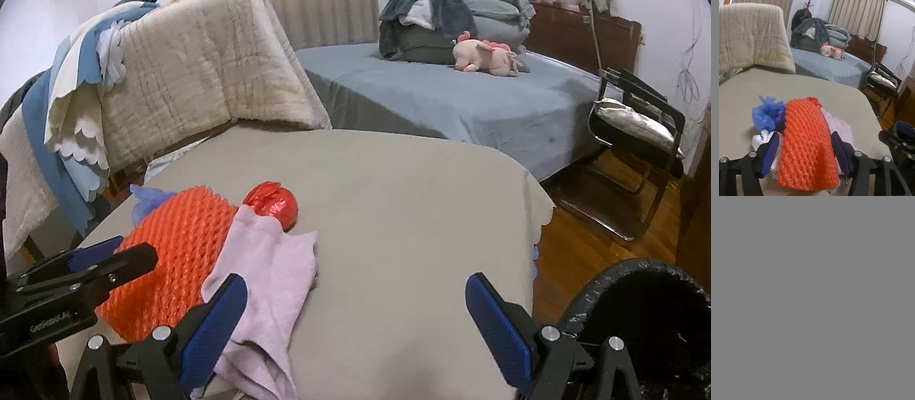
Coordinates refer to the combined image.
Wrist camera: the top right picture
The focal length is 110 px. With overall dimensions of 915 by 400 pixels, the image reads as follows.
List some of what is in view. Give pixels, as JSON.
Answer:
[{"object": "orange foam net", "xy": [805, 143]}]

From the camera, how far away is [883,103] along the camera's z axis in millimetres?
1777

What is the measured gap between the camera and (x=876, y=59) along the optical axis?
202.2 centimetres

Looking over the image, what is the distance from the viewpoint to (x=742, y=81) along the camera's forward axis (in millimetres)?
297

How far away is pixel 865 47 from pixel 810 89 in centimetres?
242.6

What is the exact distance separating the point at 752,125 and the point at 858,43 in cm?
270.7

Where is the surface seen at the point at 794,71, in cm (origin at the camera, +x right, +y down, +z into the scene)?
(-9.2, -11.4, 42.6)

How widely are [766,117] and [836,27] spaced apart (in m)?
1.586

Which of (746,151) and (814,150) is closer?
(814,150)

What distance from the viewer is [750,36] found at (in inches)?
11.21

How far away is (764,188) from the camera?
10.0 cm

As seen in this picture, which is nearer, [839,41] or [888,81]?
[888,81]

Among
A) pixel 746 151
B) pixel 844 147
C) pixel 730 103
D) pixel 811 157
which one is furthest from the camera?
pixel 730 103

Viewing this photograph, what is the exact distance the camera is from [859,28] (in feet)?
6.598

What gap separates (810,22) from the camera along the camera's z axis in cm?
117.2

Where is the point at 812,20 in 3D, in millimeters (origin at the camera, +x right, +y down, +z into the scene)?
(-27, -1091, 1190)

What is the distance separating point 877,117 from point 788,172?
4.799ft

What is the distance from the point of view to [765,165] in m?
0.061
